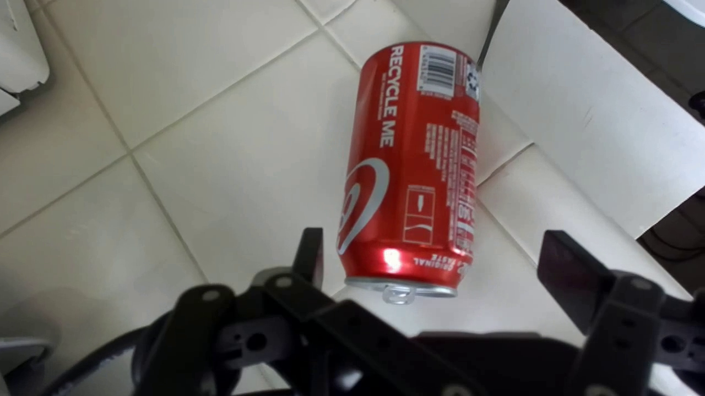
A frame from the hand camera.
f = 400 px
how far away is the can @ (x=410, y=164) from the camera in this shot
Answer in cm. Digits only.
18.1
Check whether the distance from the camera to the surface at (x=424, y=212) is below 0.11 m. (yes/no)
No.
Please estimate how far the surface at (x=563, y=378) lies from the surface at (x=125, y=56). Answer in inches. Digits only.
13.0
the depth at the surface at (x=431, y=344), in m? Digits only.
0.091
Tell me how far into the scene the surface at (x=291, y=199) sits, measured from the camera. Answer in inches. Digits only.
9.8
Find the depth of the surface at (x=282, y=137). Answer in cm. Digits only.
26.3
